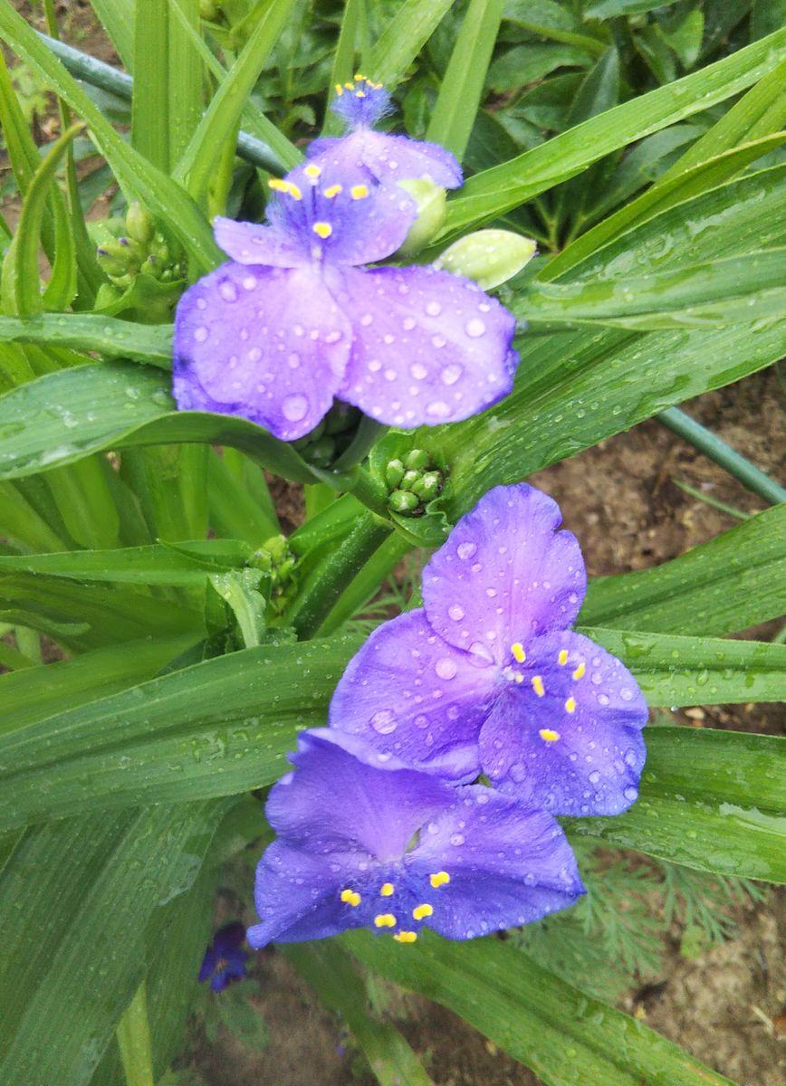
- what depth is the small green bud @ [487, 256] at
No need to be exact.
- I'd estimate 110 mm.
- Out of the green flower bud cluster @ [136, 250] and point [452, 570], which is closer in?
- Point [452, 570] is nearer the lens.
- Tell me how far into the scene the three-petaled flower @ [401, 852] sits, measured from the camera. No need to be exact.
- 122 mm from the camera.
